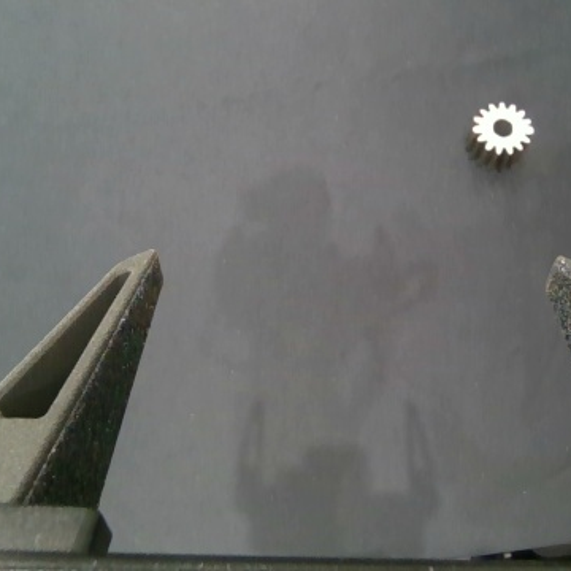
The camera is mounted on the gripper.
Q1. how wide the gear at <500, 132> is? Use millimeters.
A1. 41 millimeters

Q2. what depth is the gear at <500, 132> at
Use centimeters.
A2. 37.9 centimeters

